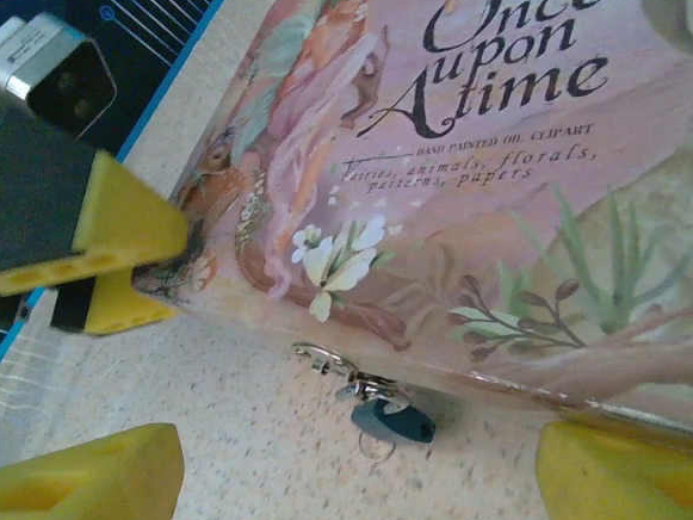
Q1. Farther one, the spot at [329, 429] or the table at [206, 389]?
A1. the table at [206, 389]

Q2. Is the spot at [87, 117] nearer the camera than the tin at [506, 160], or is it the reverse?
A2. the tin at [506, 160]

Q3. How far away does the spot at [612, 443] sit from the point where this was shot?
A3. 7.8cm

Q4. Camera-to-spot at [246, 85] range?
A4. 22.4cm

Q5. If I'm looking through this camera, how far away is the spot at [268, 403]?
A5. 24.3cm

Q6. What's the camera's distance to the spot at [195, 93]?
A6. 53.8cm

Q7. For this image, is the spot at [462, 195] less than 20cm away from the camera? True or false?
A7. true

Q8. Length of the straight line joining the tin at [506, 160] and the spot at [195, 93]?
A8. 50.7cm

